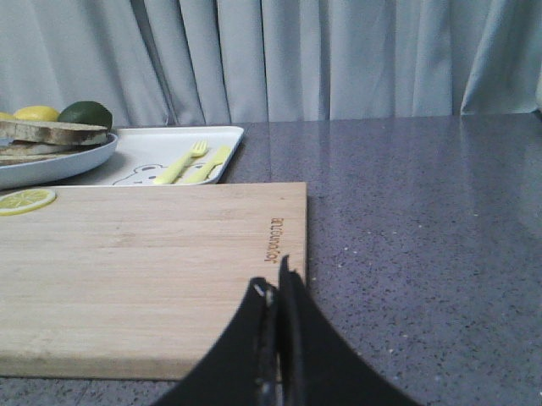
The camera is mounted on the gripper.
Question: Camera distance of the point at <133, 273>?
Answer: About 28.6 centimetres.

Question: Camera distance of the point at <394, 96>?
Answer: About 72.6 centimetres.

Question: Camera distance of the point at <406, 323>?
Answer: About 24.9 centimetres.

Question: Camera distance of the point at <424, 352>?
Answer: About 22.7 centimetres.

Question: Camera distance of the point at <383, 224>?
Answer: About 36.8 centimetres.

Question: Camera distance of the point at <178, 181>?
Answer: About 49.0 centimetres.

